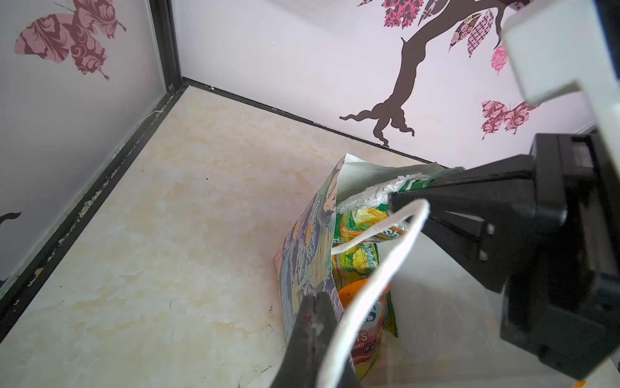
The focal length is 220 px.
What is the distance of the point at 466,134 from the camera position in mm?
697

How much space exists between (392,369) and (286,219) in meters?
0.272

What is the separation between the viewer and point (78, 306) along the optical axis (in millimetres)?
271

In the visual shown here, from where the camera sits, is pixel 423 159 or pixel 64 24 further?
pixel 423 159

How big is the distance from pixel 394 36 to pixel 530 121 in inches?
20.46

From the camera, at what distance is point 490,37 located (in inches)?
19.76

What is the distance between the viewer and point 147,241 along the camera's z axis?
333 mm

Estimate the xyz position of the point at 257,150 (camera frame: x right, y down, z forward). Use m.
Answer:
(-0.130, -0.076, 0.508)

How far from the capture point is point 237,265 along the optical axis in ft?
1.170

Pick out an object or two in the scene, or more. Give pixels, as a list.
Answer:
- white cord handle (420, 208)

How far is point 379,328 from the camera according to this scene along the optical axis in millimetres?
286

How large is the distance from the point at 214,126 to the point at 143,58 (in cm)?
18.6

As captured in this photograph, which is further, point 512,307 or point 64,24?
point 64,24

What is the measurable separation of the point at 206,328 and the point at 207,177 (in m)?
0.243

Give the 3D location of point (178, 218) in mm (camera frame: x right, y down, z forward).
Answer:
(-229, 53, 366)

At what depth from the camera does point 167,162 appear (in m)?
0.415

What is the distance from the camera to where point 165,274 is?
0.318 m

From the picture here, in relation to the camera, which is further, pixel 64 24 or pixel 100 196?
pixel 100 196
